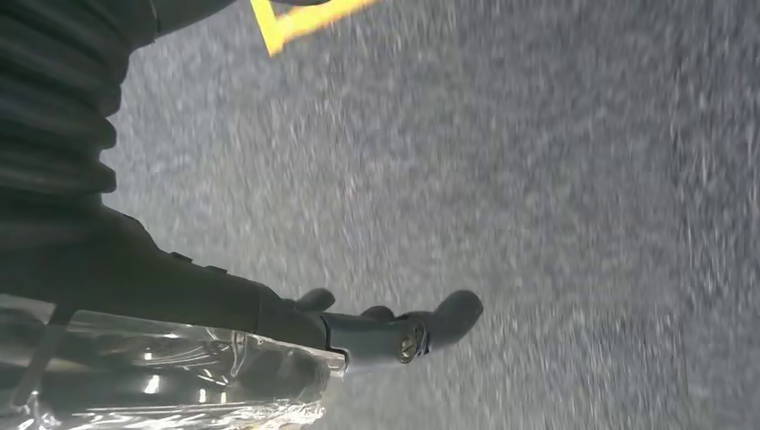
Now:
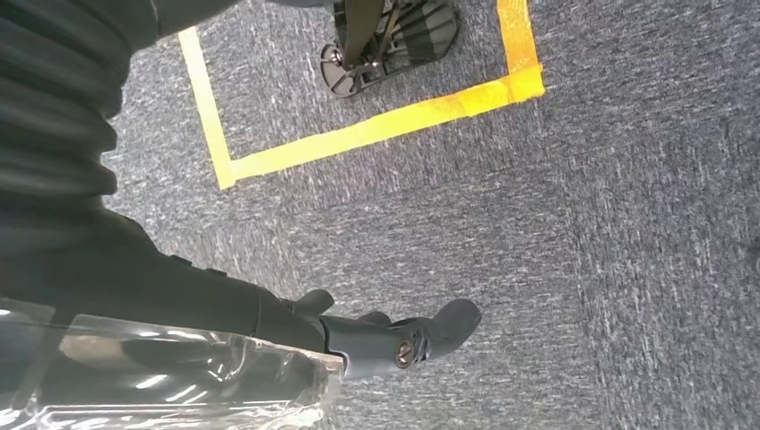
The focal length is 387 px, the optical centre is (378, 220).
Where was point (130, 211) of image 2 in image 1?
[139, 116]
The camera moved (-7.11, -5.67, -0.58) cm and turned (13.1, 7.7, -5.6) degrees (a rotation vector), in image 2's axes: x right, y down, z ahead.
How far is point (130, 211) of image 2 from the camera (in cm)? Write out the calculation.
Match in image 1: (139, 116)
Lens distortion: small
Without the rotation = (139, 116) rotated by (-13.1, -7.7, 5.6) degrees = (81, 175)
Disparity in x = 81 − 130 = -49 px
Pixels from centre = 81 − 378 = -297 px
Depth = (focal length × move right − pixels from centre × move ahead) / disparity = (387 × (-7.11) − (-297) × (-0.58)) / (-49) = (-2751.57 − 172.26) / (-49) = -2923.83 / (-49) = 59.7 cm
